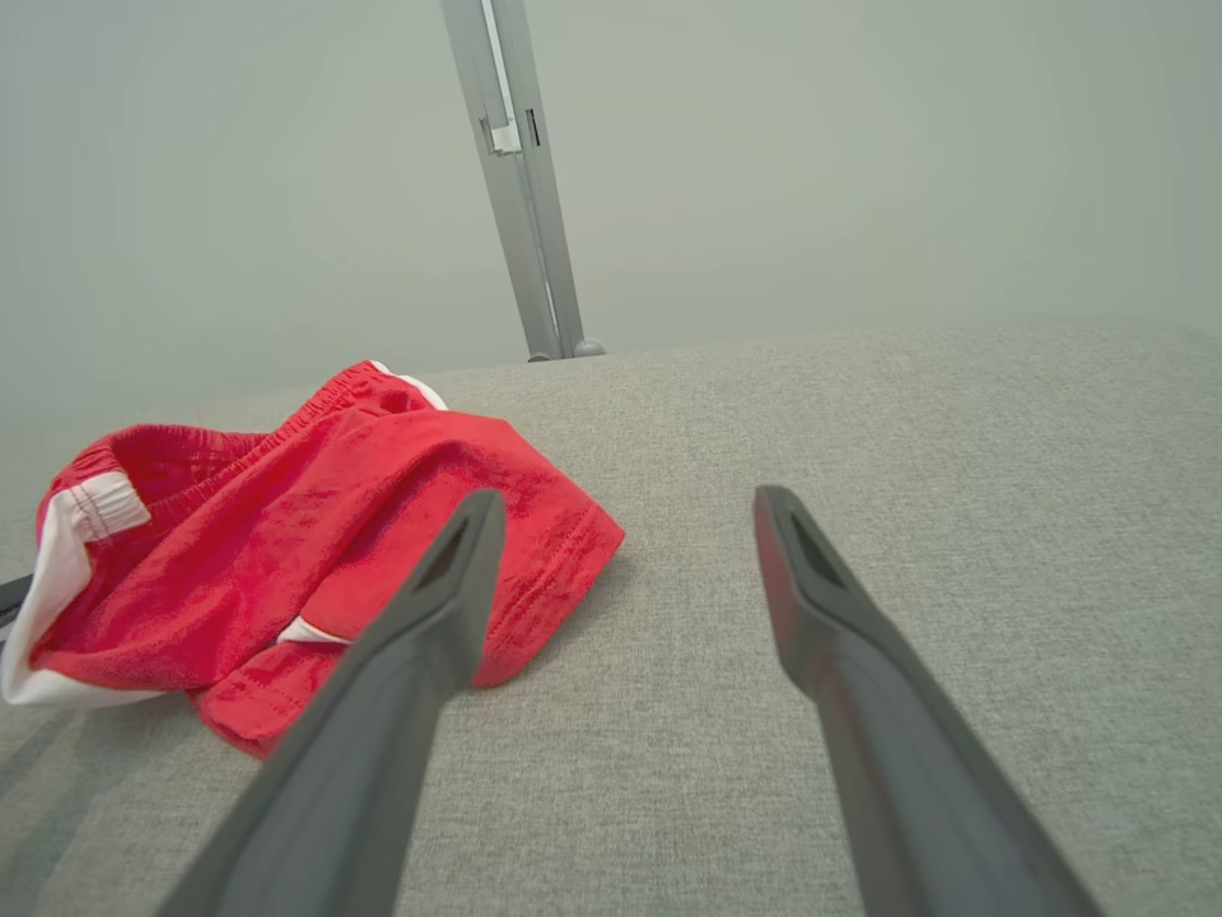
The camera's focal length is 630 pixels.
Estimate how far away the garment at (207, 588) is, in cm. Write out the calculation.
True span ≈ 19.5 cm
Edges: (5, 646), (575, 485)
Apparent span = √((575 - 5)² + (646 - 485)²) = 592 px
Distance from the camera = focal length · true span / apparent span = 630 · 19.5 / 592 = 20.8 cm
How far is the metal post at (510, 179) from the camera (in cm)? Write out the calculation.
True span ≈ 6.7 cm
Edges: (486, 185), (553, 169)
Apparent span = √((553 - 486)² + (185 - 169)²) = 69 px
Distance from the camera = focal length · true span / apparent span = 630 · 6.7 / 69 = 61.2 cm
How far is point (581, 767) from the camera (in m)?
0.196
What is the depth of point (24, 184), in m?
0.654
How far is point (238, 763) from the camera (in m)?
0.213
